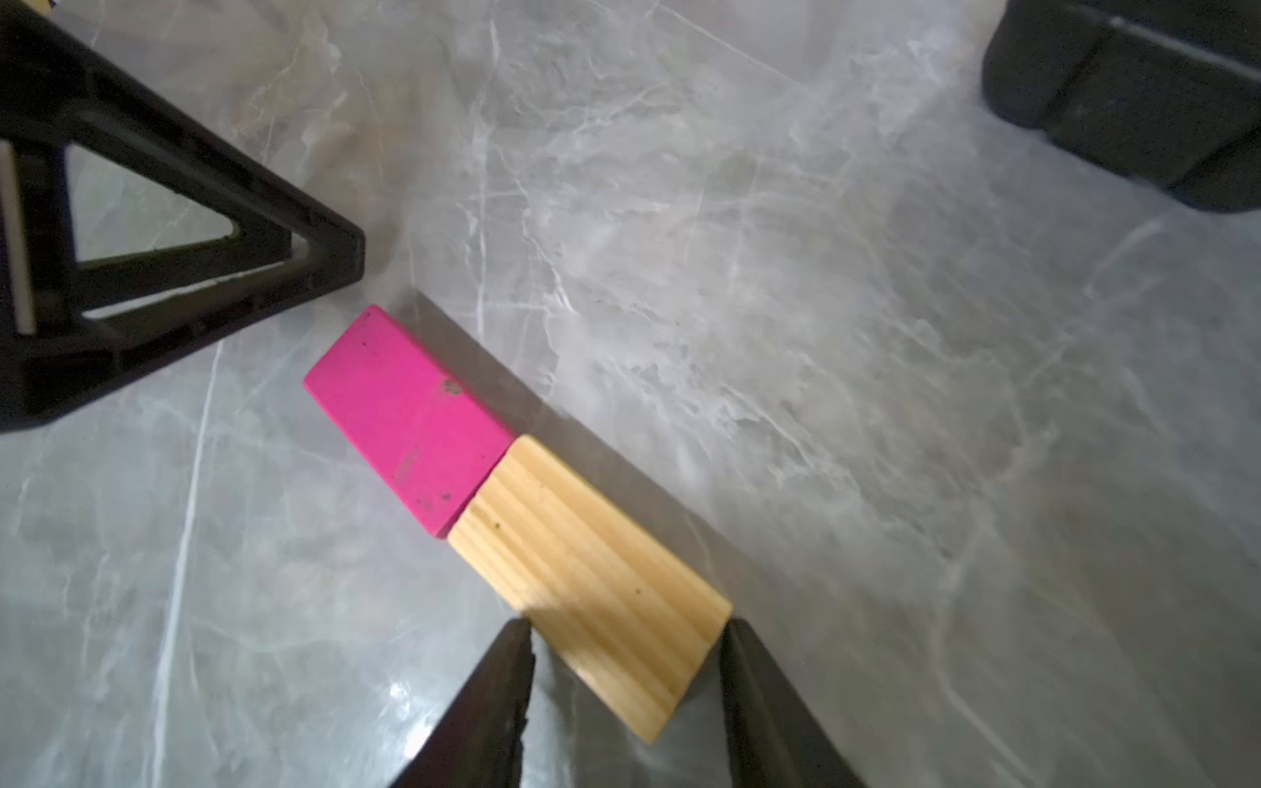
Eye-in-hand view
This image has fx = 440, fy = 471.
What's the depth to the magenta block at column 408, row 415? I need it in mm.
About 112 millimetres
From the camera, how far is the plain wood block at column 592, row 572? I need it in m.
About 0.093 metres
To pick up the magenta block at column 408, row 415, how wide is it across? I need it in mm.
About 29 millimetres
